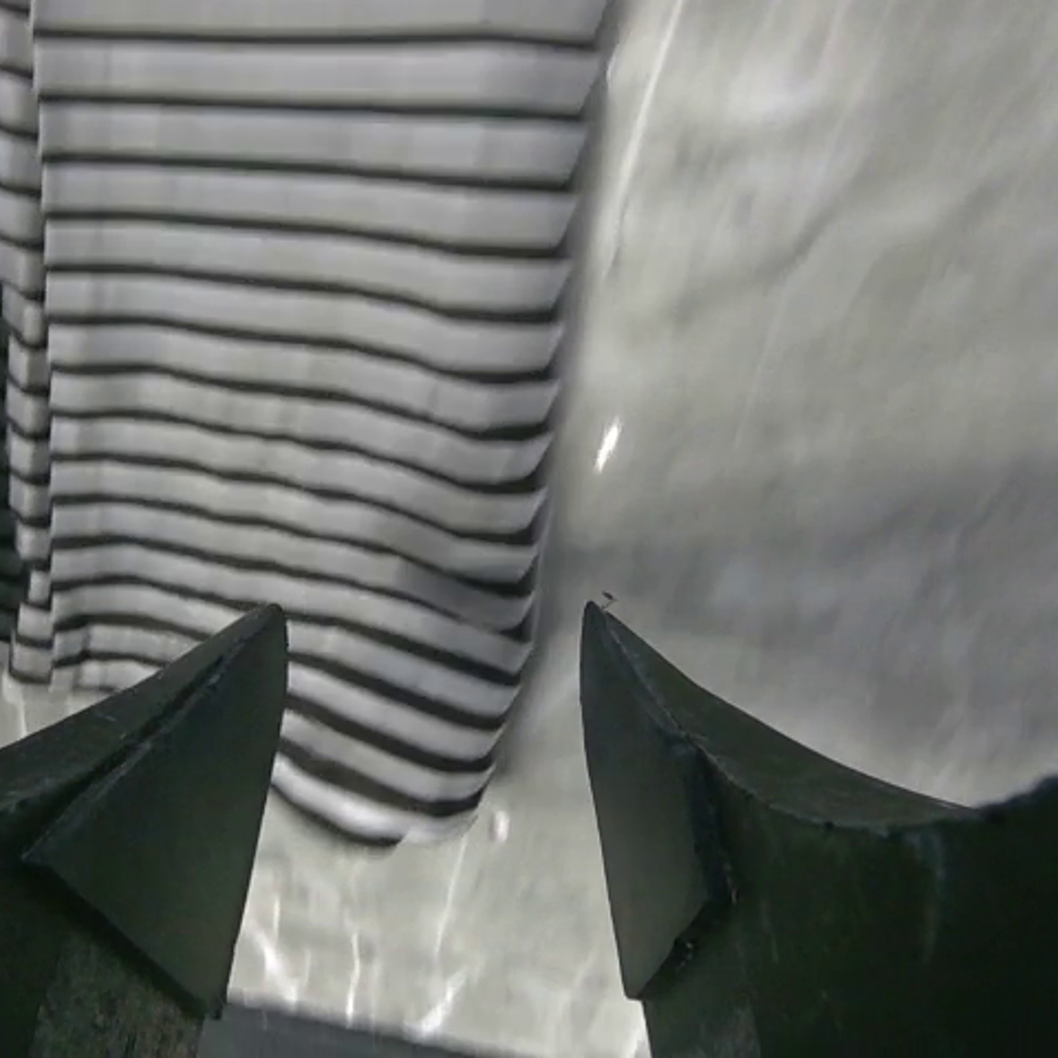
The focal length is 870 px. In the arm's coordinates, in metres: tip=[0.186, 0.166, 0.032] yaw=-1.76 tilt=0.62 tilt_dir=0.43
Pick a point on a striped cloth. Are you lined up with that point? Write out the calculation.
Striped cloth: at (162, 303)
Going straight down, the gripper lands at: (479, 578)
Offset right in the image ≈ -0.068 m
Offset up in the image ≈ 0.049 m
Image right, in the arm's axes = (cos(yaw), sin(yaw)) = (cos(-1.76), sin(-1.76)) = (-0.188, -0.982)
Image up, in the arm's axes = (-sin(yaw), cos(yaw)) = (0.982, -0.188)
Move = offset right * image right + offset up * image up = -0.068 * (-0.188, -0.982) + 0.049 * (0.982, -0.188) = (0.061, 0.058) m
Target = tip + move = (0.186, 0.166) + (0.061, 0.058) = (0.247, 0.224) m
Length of the move = sqrt(0.061^2 + 0.058^2) = 0.084 m
Lined up (within 0.02 m)? 0.084 >= 0.02, so no
